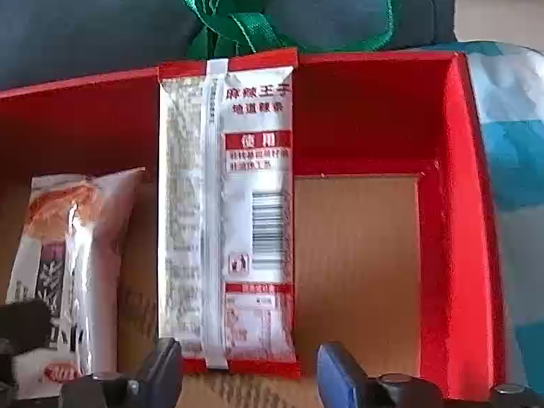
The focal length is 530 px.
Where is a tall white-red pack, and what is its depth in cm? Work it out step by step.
Pixel: (226, 181)
Opposite edges: (223, 59), (230, 370)
Size in the image = sqrt((230 - 223)^2 + (370 - 59)^2) = 311 px
Actual size: about 12.9 cm
Depth = focal length * actual size / size in the image = 530 * 12.9 / 311 = 22.0 cm
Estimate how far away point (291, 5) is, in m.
0.28
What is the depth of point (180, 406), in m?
0.21
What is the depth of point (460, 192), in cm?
18.5
